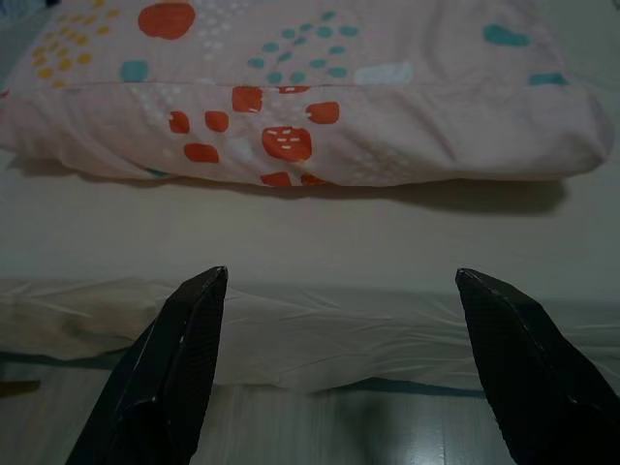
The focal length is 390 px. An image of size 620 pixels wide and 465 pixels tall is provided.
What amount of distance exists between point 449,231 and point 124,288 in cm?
33.5

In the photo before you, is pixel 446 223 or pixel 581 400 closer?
pixel 581 400

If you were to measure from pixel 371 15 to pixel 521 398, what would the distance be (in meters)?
0.367

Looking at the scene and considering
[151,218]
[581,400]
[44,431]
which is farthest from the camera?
[44,431]

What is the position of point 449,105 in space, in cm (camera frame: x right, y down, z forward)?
(11.2, -9.9, 32.1)

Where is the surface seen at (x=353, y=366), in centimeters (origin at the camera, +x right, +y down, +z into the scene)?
(5.2, 17.4, 49.5)

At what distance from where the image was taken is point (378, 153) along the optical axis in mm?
344

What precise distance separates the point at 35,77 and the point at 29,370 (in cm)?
78.6

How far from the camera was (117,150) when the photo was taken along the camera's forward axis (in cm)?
40.4

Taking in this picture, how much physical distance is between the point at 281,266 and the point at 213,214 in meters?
0.095

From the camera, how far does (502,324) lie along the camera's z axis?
88 millimetres

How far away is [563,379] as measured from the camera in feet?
0.227

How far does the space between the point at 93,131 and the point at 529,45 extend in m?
0.408

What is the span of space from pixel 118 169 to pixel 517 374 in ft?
1.475

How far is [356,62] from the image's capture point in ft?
1.124

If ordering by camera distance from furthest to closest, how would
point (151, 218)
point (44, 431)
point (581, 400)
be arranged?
point (44, 431) > point (151, 218) > point (581, 400)

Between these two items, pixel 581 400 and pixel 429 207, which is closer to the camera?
pixel 581 400

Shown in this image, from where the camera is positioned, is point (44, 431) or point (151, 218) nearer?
point (151, 218)

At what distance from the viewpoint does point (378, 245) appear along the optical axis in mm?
388

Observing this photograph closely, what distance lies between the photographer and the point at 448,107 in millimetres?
321

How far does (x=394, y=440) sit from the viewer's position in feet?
2.317

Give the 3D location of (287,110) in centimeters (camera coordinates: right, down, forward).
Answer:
(-2.1, -10.1, 34.3)

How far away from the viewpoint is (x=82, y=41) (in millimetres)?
375
